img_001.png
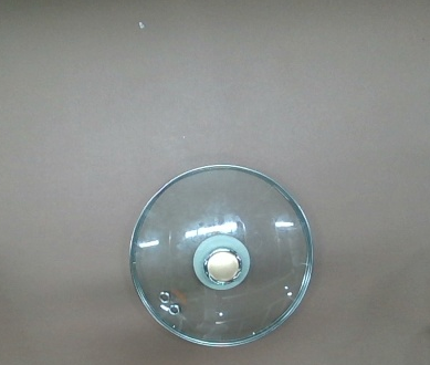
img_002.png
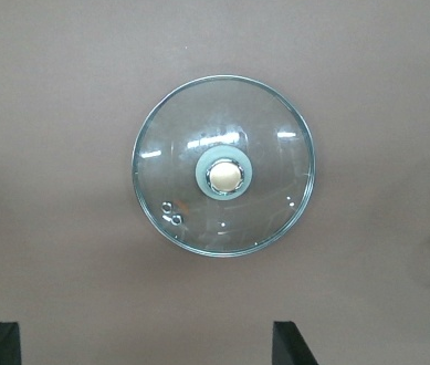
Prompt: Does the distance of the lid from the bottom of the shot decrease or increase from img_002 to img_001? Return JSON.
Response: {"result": "decrease"}

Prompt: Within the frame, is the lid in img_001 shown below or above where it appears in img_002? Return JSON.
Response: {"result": "below"}

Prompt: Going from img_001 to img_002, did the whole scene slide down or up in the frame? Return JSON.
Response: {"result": "up"}

